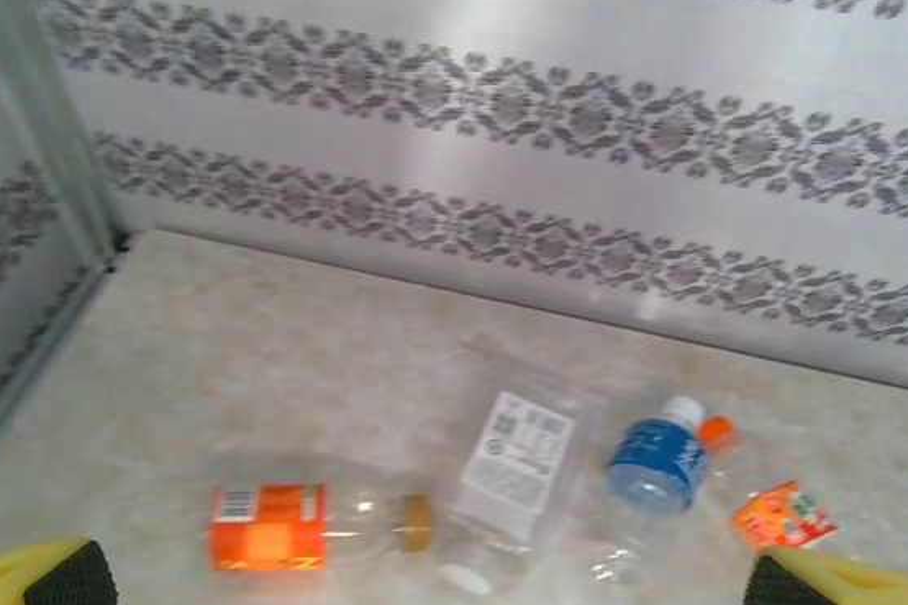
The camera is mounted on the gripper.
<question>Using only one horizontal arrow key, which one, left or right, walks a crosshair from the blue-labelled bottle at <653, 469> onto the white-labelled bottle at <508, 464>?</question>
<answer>left</answer>
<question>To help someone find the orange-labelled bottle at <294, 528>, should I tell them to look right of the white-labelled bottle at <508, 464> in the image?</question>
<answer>no</answer>
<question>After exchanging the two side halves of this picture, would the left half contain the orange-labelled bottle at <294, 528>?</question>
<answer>no</answer>
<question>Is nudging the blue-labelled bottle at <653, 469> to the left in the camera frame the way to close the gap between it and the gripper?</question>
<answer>yes</answer>
